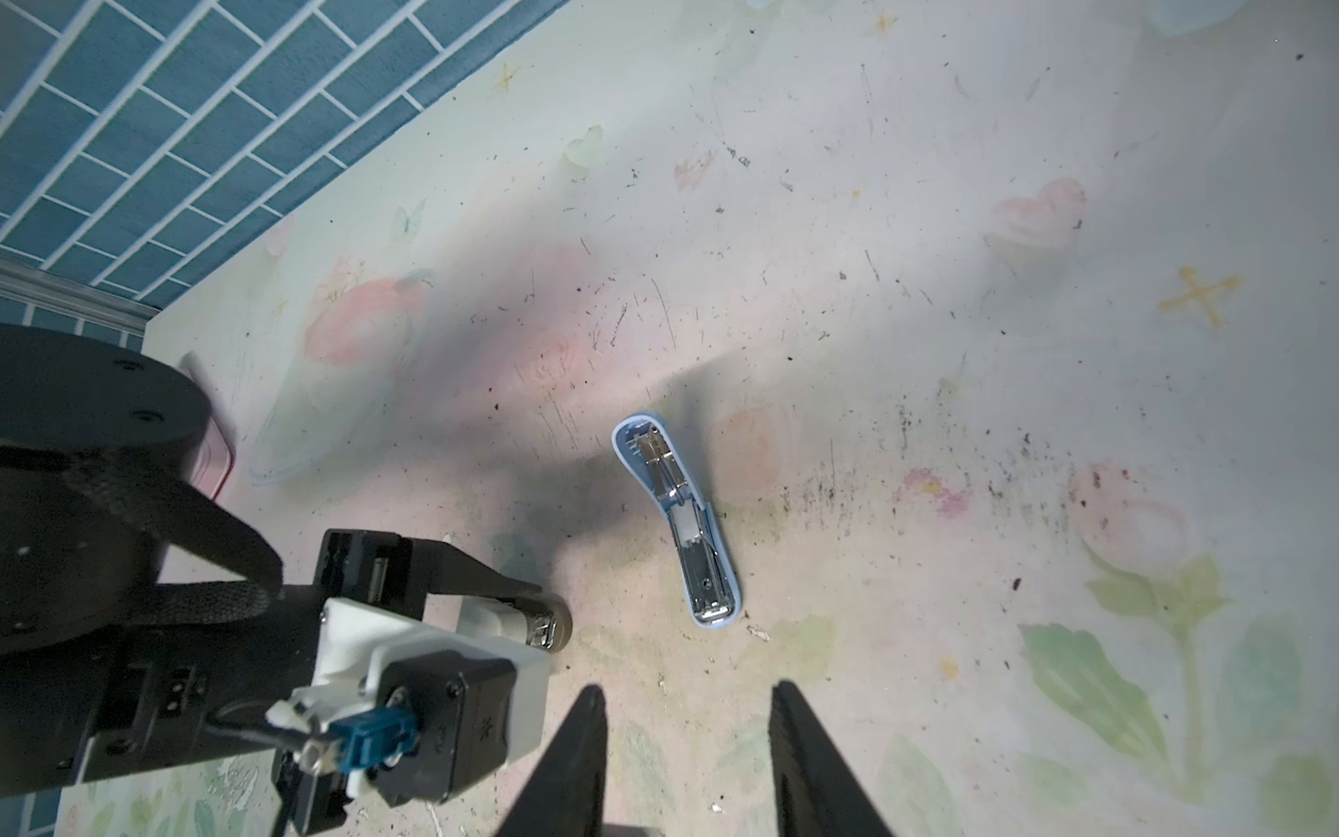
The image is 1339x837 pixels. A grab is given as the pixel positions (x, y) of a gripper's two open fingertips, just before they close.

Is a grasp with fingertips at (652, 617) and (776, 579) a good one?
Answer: No

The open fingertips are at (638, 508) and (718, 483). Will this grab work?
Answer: Yes

